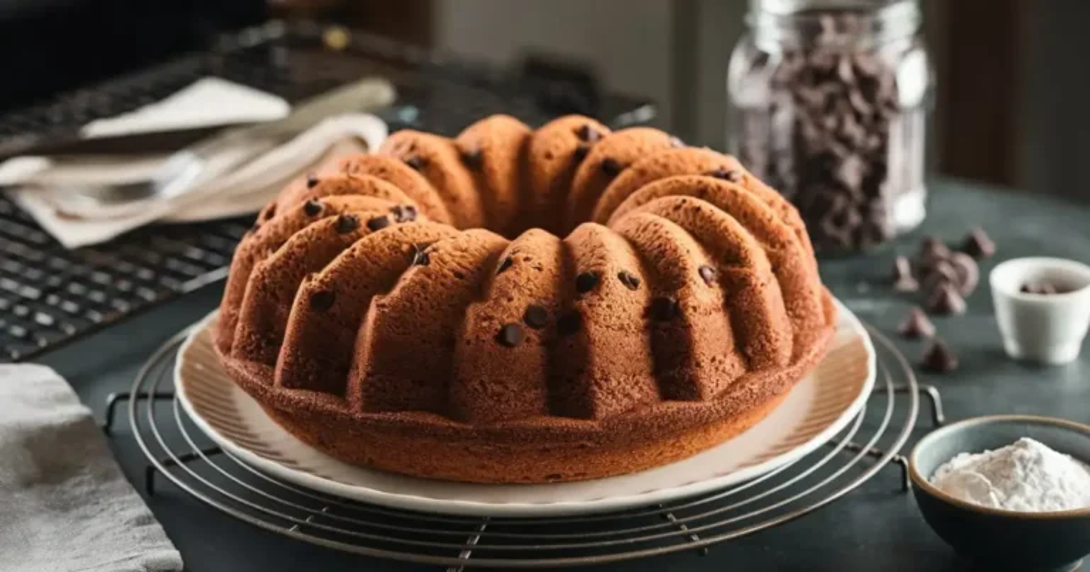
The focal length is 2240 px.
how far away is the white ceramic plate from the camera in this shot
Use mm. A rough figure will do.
approximately 876 millimeters
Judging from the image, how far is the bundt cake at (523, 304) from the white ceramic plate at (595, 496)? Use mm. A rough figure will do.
approximately 81 millimeters
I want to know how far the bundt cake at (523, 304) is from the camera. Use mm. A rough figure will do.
approximately 869 millimeters
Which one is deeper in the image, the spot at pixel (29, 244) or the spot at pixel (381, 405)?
the spot at pixel (29, 244)
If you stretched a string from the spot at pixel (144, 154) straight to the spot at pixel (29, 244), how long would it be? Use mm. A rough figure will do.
approximately 86 millimeters
